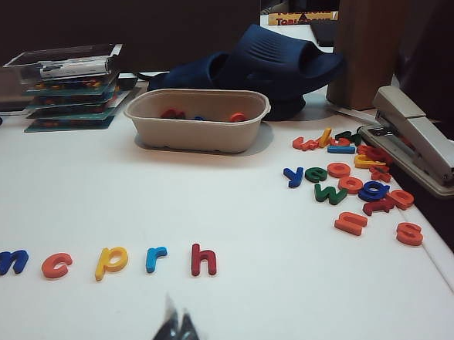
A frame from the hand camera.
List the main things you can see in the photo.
There are colourful plastic letters, a beige tub, dark blue rubber footwear, a stapler and a stack of clear plastic cases on a white table.

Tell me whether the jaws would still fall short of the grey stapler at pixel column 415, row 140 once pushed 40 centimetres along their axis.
No

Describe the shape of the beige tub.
Rectangular with rounded corners

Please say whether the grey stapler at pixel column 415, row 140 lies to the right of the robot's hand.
Yes

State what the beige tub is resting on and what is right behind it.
The beige tub is on the white tabletop, with dark blue rubber footwear right behind it.

